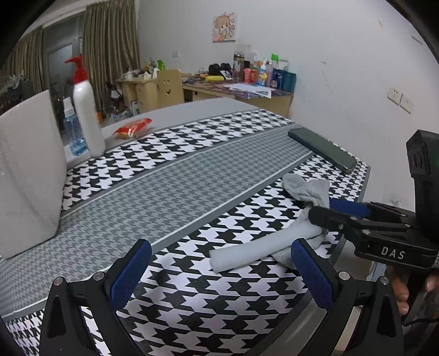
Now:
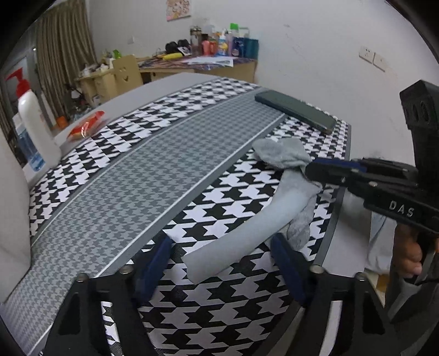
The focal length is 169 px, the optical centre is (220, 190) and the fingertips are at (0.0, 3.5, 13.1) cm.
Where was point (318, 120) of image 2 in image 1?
[341, 160]
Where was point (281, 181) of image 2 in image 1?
[301, 209]
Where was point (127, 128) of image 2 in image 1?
[172, 140]
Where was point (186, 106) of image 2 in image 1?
[227, 131]
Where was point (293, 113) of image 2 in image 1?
[320, 152]
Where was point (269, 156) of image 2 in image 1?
[290, 187]
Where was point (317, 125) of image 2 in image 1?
[339, 165]
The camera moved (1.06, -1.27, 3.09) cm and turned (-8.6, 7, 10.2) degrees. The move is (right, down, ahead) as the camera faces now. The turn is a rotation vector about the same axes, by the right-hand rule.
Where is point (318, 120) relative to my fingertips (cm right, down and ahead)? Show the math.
Same point in image 1: (341, 160)
Lens distortion: too large to triangulate
Depth ≈ 23.2 cm
Right of the camera ≈ 16.7 cm
Down from the camera ≈ -11.9 cm
From the fingertips = (right, down, depth) - fingertips = (16.7, -11.9, 23.2) - (0.0, 3.5, 13.1) = (16.7, -15.4, 10.1) cm
Between the fingers? no
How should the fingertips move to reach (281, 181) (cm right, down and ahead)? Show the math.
Same point in image 1: (301, 209)
Lens distortion: small
With the camera's turn undone = (301, 209) rotated by (8.6, -7, -10.2) degrees = (277, 171)
Shift in y = 171 - 181 = -10 px
Pixels from centre = 171 - 190 = -19 px
Depth = (focal length × move down - pixels from centre × move ahead) / shift = (169 × (-1.27) - (-19) × 3.09) / (-10) = (-214.63 - (-58.71)) / (-10) = -155.92 / (-10) = 15.6 cm
Right of the camera ≈ 5.9 cm
Down from the camera ≈ -0.9 cm
From the fingertips = (right, down, depth) - fingertips = (5.9, -0.9, 15.6) - (0.0, 3.5, 13.1) = (5.9, -4.4, 2.5) cm
Between the fingers? no
